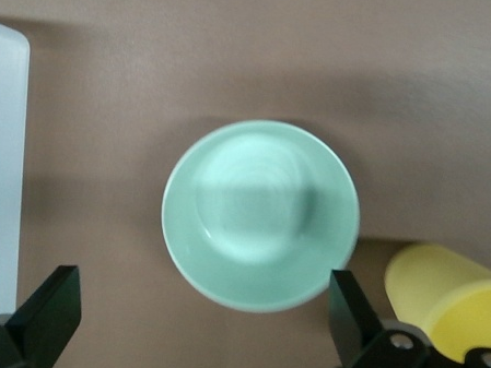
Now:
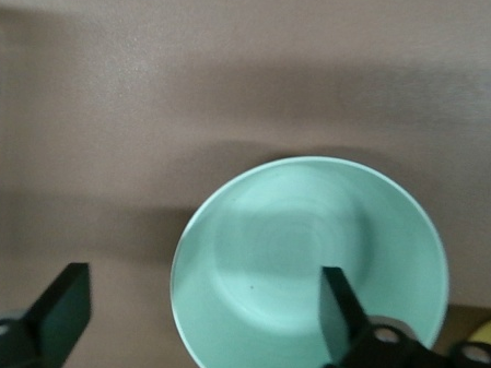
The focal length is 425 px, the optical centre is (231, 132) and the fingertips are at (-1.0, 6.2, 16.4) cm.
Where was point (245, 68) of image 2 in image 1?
[215, 63]
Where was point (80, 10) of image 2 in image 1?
[91, 21]
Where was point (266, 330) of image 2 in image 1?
[236, 260]
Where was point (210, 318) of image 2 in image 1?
[194, 248]
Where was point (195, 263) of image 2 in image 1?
[181, 207]
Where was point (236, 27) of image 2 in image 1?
[207, 32]
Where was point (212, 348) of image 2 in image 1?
[197, 269]
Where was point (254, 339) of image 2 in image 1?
[227, 265]
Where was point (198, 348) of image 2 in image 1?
[184, 265]
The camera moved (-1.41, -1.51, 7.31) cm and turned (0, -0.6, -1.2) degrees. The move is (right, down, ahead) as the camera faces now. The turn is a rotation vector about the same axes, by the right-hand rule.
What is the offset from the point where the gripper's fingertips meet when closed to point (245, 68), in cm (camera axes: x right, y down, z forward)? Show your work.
Match in image 1: (215, 63)
Lens distortion: small
Without the rotation = (215, 63) rotated by (0, 0.6, 1.2) degrees = (221, 63)
Shift in x = 221 - 245 = -24 px
Pixels from centre = 221 - 231 = -10 px
Depth = (focal length * move right - pixels from centre * move ahead) / shift = (425 * (-1.41) - (-10) * 7.31) / (-24) = (-599.25 - (-73.1)) / (-24) = -526.15 / (-24) = 21.9 cm
Right of the camera = (x - centre x) * depth / focal length = (245 - 231) * 21.9 / 425 = 0.7 cm
Down from the camera = (y - centre y) * depth / focal length = (68 - 132) * 21.9 / 425 = -3.3 cm
Offset = (right, down, depth) - fingertips = (0.7, -3.3, 21.9) - (-1.0, 6.2, 16.4) = (1.7, -9.5, 5.5) cm
Between the fingers? no
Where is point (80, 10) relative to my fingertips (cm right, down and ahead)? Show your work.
Match in image 1: (91, 21)
Lens distortion: small
Without the rotation = (91, 21) rotated by (0, 0.6, 1.2) degrees = (98, 19)
Shift in x = 98 - 80 = 18 px
Pixels from centre = 98 - 231 = -133 px
Depth = (focal length * move right - pixels from centre * move ahead) / shift = (425 * (-1.41) - (-133) * 7.31) / 18 = (-599.25 - (-972.23)) / 18 = 372.98 / 18 = 20.7 cm
Right of the camera = (x - centre x) * depth / focal length = (80 - 231) * 20.7 / 425 = -7.4 cm
Down from the camera = (y - centre y) * depth / focal length = (10 - 132) * 20.7 / 425 = -5.9 cm
Offset = (right, down, depth) - fingertips = (-7.4, -5.9, 20.7) - (-1.0, 6.2, 16.4) = (-6.4, -12.1, 4.3) cm
Between the fingers? no
